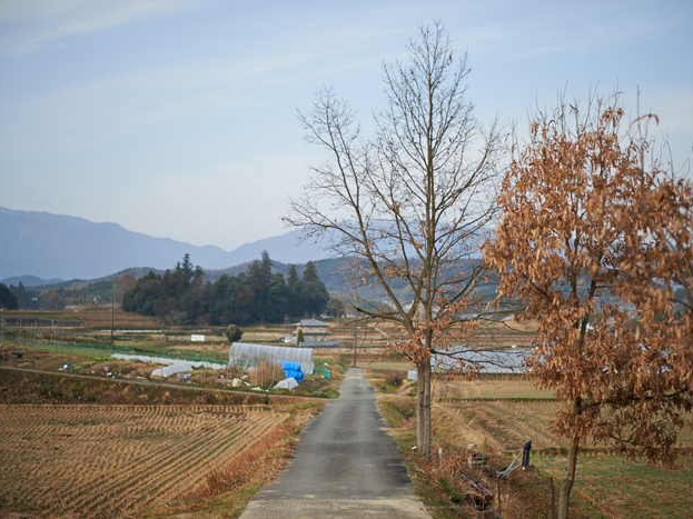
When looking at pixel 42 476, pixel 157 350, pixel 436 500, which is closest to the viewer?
pixel 436 500

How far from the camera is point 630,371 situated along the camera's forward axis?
7.22m

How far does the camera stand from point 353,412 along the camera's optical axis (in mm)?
31029

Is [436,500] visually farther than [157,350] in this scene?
No

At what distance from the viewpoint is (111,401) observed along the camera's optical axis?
39942mm

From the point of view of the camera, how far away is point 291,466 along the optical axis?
15.3m

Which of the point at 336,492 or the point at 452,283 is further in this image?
the point at 452,283

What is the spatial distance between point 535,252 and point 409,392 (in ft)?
120

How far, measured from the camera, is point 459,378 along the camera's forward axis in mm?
14111

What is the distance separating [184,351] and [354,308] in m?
58.2

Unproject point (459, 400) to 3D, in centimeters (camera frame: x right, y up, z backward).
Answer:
(754, -938, -3597)

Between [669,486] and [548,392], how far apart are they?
23.4 metres

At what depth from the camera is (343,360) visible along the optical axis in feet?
242

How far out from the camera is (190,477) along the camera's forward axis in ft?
61.0

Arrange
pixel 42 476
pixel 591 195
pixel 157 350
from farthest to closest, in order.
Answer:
1. pixel 157 350
2. pixel 42 476
3. pixel 591 195

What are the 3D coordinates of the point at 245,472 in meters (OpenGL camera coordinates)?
(-2.67, -5.65, -14.47)

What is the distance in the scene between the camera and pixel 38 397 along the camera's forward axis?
40121 mm

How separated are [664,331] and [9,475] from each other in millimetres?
20789

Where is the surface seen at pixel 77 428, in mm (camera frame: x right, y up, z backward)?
(-14467, -9098, -29602)

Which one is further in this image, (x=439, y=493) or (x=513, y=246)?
(x=439, y=493)

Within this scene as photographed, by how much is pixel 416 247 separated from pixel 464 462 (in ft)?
21.4

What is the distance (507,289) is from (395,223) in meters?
7.33

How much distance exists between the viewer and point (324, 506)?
34.7 feet
